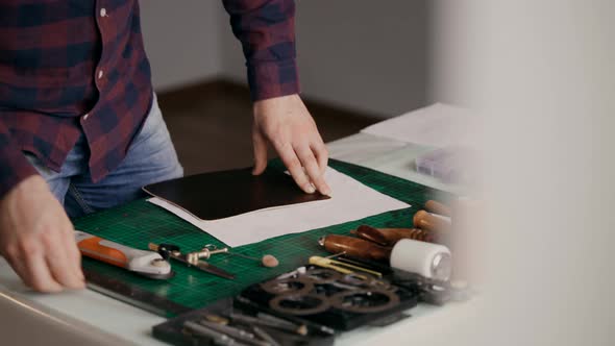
Longest side of the dark brown leather piece — how long? Answer in meters. Return JSON.
Answer: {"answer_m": 0.29}
How far off is the metal craft tool located at column 124, row 256 from the black tool case located at column 340, row 314? Answer in meters. Return JSON.
Answer: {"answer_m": 0.35}
Which lies at the greater depth: the dark brown leather piece or the black tool case located at column 340, row 314? Return JSON.
Answer: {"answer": "dark brown leather piece"}
Can you tell how far the small metal tool located at column 185, row 260 is from the camera? Answer in meters. Return JSON.
Answer: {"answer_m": 1.82}
What's the depth of the green cutting mat in this frame? Answer in meters. Return JSON.
Answer: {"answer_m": 1.80}
